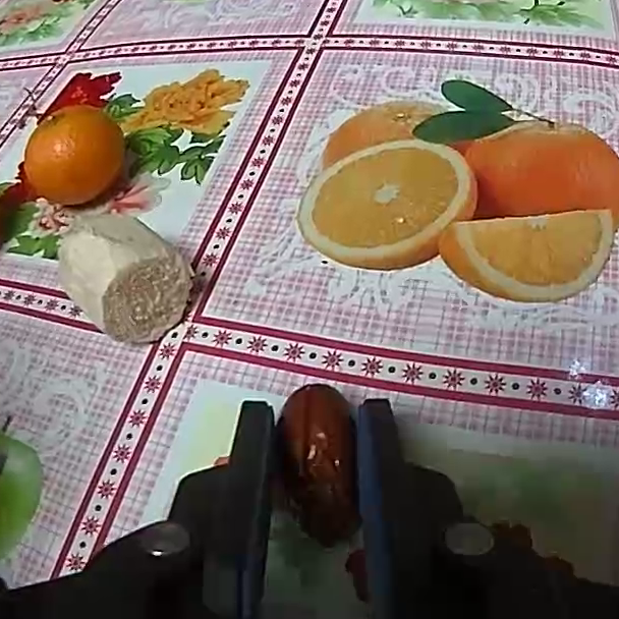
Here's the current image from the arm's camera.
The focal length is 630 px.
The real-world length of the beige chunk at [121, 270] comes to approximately 37 mm.
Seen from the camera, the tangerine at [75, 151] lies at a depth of 177 mm.
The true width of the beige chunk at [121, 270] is 26 mm.
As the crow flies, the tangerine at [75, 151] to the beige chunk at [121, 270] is 58 mm.
